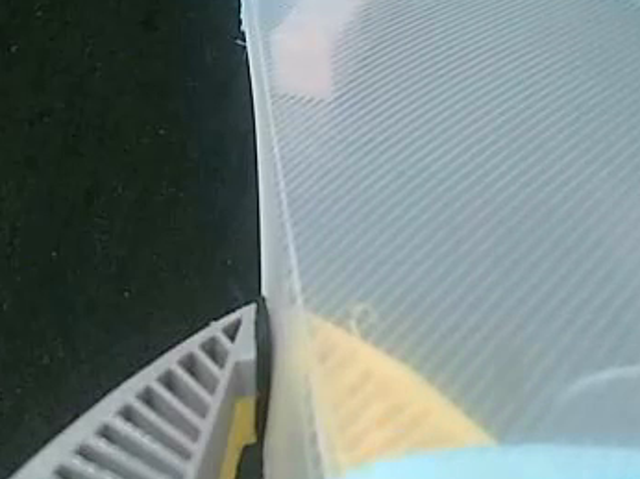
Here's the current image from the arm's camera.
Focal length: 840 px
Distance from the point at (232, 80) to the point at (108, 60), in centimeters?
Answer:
Around 3.6 centimeters
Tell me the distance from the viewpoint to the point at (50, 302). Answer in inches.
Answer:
Around 9.6 inches
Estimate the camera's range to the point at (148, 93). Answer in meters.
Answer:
Around 0.249 meters
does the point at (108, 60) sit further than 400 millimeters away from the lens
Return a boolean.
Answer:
False
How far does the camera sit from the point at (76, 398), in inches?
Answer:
Around 9.6 inches
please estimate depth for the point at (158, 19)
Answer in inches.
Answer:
Around 9.8 inches
